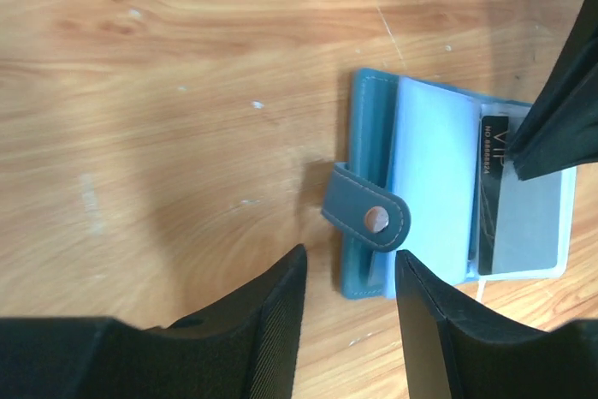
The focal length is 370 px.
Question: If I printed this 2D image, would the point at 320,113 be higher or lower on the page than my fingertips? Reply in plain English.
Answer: The point at 320,113 is higher in the 2D image.

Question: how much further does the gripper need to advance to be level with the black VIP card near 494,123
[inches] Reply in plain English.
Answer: Along the gripper's pointing direction, the black VIP card near 494,123 lies ahead of the fingertips by 3.1 in.

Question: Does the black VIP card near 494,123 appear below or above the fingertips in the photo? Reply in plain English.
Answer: The black VIP card near 494,123 appears above the fingertips in the photo.

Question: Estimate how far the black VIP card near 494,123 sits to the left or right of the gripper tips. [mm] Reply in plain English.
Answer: The left-right offset of the black VIP card near 494,123 with respect to the end effector is 73 mm right.

